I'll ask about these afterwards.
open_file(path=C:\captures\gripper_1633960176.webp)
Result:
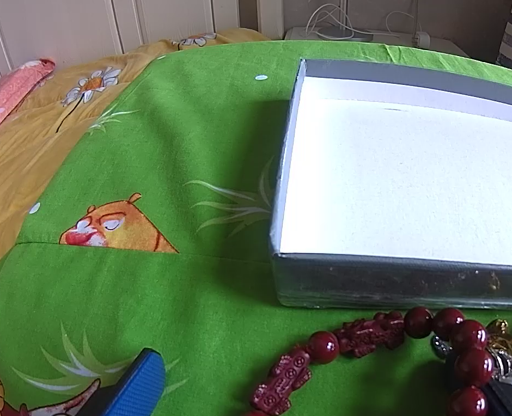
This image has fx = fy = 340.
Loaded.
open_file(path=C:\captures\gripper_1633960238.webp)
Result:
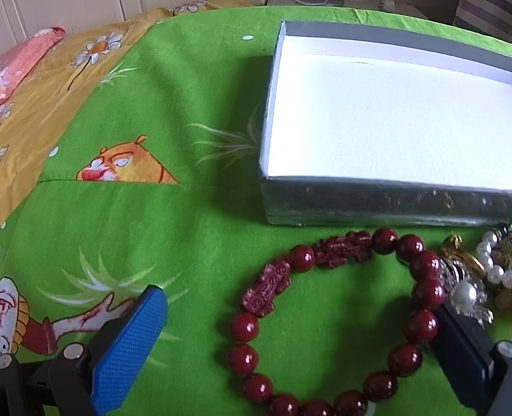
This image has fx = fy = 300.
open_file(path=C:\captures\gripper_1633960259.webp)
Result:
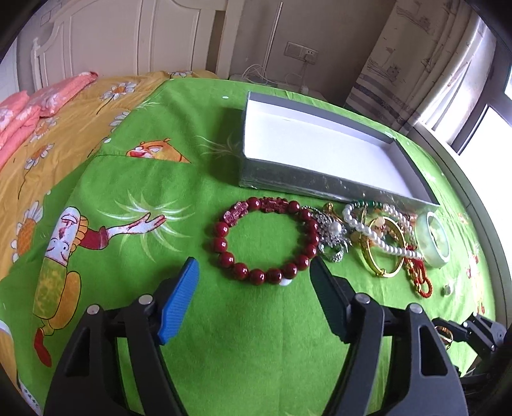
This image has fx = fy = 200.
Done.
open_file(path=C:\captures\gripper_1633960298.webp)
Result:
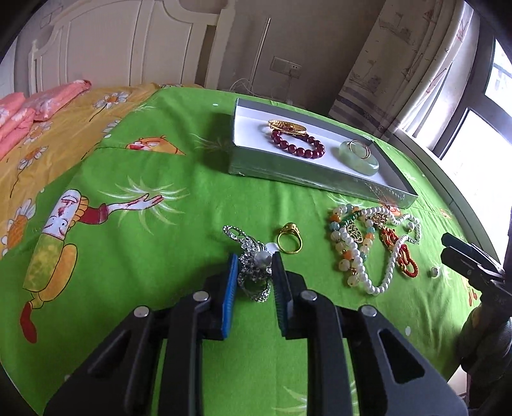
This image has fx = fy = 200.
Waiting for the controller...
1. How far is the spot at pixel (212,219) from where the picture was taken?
154 mm
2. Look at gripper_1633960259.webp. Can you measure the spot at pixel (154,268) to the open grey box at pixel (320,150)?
227 mm
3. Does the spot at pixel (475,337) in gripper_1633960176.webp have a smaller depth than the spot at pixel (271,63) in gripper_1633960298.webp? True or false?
true
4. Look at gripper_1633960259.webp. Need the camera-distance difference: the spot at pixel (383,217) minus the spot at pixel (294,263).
27 mm
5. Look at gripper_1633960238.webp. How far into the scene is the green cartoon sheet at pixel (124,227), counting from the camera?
140 mm
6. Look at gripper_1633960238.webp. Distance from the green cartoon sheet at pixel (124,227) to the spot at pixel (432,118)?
195 mm
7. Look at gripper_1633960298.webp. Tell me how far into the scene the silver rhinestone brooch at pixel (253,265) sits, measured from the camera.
125 mm
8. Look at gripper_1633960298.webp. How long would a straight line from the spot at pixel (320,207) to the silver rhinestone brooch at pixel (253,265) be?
106 mm
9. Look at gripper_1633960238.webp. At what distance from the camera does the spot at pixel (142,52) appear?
259 mm
